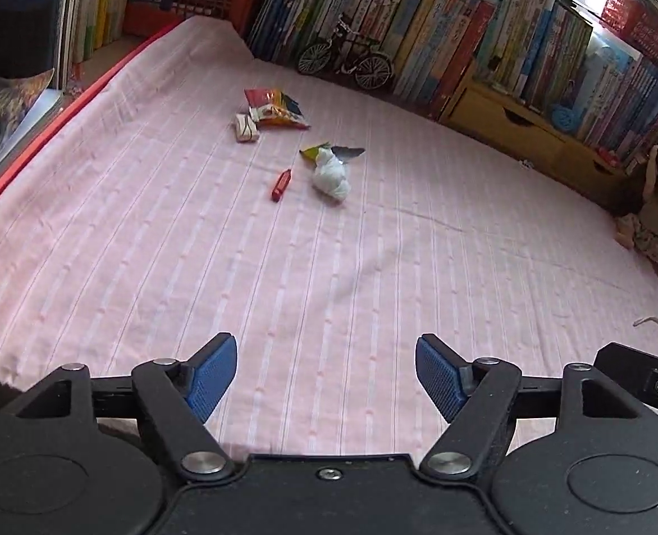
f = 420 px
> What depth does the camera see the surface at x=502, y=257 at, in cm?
The surface at x=502, y=257 sits about 49.8 centimetres away.
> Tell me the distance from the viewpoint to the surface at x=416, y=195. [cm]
I'd say 51.3 centimetres.
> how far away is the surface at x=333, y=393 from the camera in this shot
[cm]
Around 31.5 centimetres.
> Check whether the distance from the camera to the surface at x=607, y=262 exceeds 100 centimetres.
No.
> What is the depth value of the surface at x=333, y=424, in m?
The surface at x=333, y=424 sits about 0.299 metres away.
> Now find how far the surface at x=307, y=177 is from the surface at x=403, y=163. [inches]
Around 6.4 inches.
